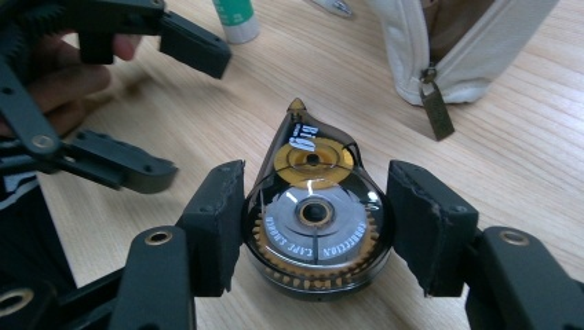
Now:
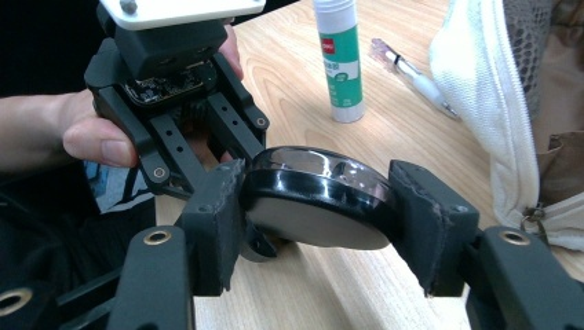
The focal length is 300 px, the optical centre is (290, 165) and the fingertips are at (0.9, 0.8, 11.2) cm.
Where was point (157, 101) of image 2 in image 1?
out of view
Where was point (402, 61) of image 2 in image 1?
out of view
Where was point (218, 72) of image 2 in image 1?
out of view
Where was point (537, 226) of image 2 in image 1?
[433, 87]
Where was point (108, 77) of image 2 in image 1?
out of view
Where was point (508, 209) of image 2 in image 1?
[407, 79]
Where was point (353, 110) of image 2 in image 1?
[247, 28]
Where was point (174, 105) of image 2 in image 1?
[5, 24]
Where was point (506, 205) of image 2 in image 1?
[405, 76]
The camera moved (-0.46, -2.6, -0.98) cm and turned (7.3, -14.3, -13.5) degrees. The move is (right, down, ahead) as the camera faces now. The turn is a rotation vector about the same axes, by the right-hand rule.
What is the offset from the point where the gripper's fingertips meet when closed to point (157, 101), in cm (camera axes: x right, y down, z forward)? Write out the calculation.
Same point in image 1: out of view, so can't triangulate
Depth ≈ 14.8 cm
Right of the camera = (x − centre x) × depth / focal length = (157 − 290) × 14.8 / 300 = -6.6 cm
Down from the camera = (y − centre y) × depth / focal length = (101 − 165) × 14.8 / 300 = -3.2 cm
Offset = (right, down, depth) − fingertips = (-6.6, -3.2, 14.8) − (0.9, 0.8, 11.2) = (-7.5, -4.0, 3.6) cm
Would the fingertips close on that exact spot? no
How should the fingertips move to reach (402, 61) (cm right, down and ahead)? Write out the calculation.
Same point in image 1: out of view, so can't triangulate
Depth ≈ 26.2 cm
Right of the camera ≈ 9.9 cm
Down from the camera ≈ -9.2 cm
Offset = (right, down, depth) − fingertips = (9.9, -9.2, 26.2) − (0.9, 0.8, 11.2) = (9.0, -10.0, 15.0) cm
Would the fingertips close on that exact spot? no
